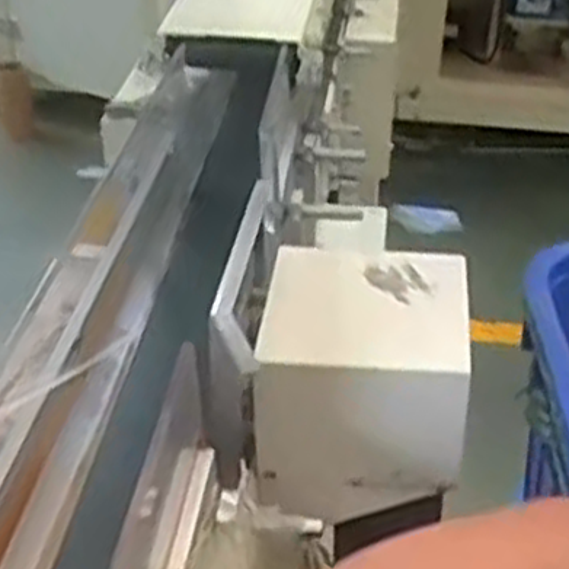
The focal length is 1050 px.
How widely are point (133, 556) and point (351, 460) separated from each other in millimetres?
243

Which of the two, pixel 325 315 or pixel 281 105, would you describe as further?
pixel 281 105

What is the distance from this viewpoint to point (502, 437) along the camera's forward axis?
6.930 ft

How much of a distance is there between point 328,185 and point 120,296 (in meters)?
0.43

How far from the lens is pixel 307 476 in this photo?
2.518ft

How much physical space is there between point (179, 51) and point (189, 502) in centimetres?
59.7

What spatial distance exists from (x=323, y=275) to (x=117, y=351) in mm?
185

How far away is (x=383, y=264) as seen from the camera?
82.7cm

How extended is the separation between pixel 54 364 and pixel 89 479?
0.12 meters

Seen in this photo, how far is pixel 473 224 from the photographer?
113.24 inches

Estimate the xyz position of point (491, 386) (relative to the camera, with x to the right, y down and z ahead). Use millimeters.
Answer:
(423, 208, 2111)

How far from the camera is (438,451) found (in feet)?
2.46

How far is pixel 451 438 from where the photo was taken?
0.74m

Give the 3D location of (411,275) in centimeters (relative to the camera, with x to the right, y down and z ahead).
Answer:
(9.8, -0.7, 81.2)

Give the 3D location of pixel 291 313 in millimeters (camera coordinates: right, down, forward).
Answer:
(6, 22, 787)

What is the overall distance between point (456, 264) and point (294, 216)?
16.6 centimetres

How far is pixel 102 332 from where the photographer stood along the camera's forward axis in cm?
84.6

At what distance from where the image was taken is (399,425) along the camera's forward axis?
734 millimetres

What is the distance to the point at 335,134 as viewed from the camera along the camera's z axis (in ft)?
3.97

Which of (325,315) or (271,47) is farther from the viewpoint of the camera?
(271,47)
